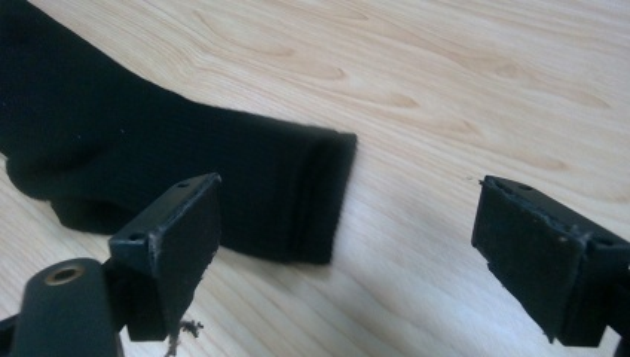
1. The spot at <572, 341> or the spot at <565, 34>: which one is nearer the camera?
the spot at <572, 341>
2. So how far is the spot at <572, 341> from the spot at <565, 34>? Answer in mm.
243 millimetres
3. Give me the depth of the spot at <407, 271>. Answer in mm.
144 millimetres
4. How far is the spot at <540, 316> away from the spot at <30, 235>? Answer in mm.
211 millimetres
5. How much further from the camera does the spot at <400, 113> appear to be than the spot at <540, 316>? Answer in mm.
119 millimetres
